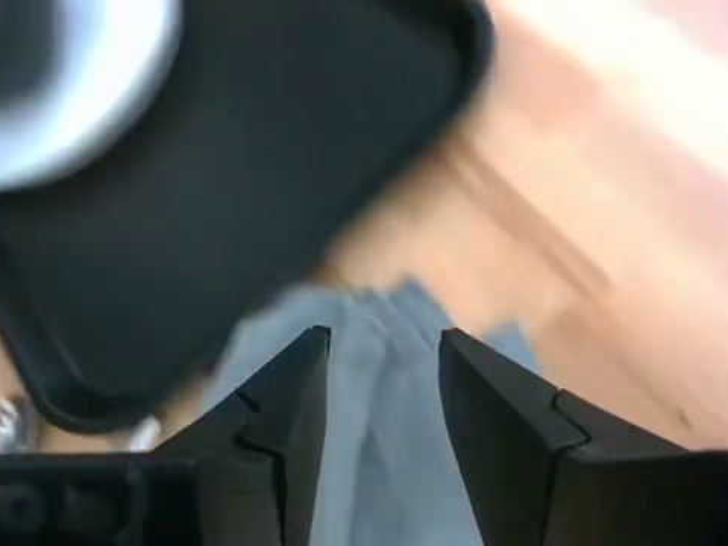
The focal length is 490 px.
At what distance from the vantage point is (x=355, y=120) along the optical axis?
30.9 centimetres

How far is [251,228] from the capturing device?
306mm

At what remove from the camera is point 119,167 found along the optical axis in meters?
0.345

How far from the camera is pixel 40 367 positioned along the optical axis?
298mm

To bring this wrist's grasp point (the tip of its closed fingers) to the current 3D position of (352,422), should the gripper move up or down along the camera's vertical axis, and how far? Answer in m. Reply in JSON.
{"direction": "down", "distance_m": 0.060}

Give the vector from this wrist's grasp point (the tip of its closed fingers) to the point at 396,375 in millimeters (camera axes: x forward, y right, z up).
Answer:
(149, 10, -35)

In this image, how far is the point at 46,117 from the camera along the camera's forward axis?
36.9 cm

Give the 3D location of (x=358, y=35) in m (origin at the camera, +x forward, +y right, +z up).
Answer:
(0.325, -0.004, 0.156)

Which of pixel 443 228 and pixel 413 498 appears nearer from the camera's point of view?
pixel 413 498

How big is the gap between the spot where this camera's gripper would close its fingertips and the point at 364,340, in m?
0.160

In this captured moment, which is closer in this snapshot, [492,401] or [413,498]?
[492,401]

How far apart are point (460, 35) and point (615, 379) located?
0.212 m

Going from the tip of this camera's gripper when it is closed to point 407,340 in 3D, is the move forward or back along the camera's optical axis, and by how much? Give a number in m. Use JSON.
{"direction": "forward", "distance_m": 0.154}

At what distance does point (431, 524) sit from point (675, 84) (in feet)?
0.850

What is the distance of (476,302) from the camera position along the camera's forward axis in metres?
0.262

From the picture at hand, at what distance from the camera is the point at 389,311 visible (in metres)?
0.272

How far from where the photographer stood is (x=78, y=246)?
335 mm

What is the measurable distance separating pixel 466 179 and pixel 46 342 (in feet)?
0.936

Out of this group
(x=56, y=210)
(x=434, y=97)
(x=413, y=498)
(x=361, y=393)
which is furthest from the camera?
(x=56, y=210)

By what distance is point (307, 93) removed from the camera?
12.73 inches

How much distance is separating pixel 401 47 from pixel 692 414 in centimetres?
25.6

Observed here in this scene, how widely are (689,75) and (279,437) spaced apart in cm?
30.2

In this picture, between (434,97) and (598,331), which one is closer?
(598,331)

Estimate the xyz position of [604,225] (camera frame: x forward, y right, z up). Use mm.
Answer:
(257, 123, 24)

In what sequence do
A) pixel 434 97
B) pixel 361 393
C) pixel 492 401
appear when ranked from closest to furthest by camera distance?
pixel 492 401 → pixel 361 393 → pixel 434 97

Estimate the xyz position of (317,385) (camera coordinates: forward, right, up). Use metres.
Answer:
(0.084, -0.008, -0.019)

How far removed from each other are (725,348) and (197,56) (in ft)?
1.203
